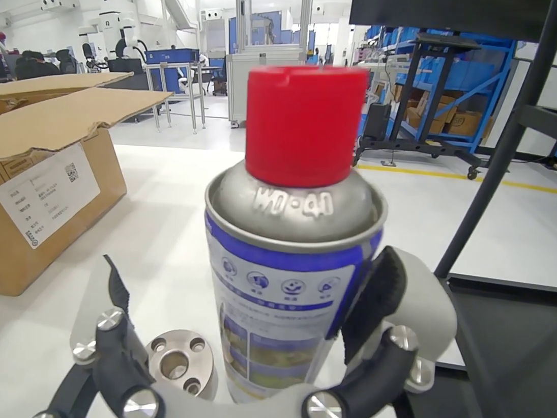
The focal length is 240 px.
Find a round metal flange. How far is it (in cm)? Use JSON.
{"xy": [181, 359], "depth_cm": 17.7}
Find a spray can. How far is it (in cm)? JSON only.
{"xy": [294, 223], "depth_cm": 7.0}
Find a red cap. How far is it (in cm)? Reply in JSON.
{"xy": [303, 120], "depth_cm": 6.3}
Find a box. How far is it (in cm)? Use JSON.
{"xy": [16, 184], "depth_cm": 23.2}
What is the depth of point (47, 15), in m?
4.500
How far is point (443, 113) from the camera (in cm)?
220.3
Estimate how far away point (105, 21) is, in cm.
369.0
